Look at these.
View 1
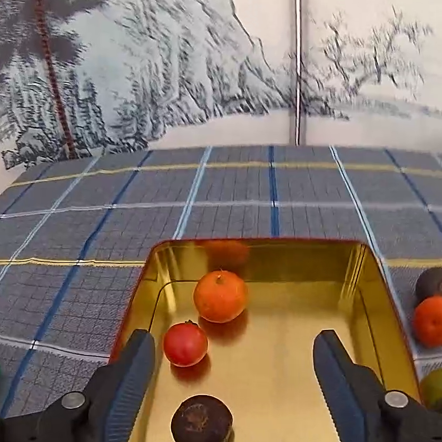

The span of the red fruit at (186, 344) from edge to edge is 3 cm.
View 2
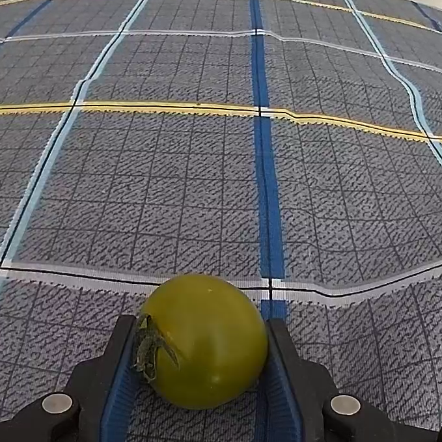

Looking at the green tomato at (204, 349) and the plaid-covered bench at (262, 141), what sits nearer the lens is the green tomato.
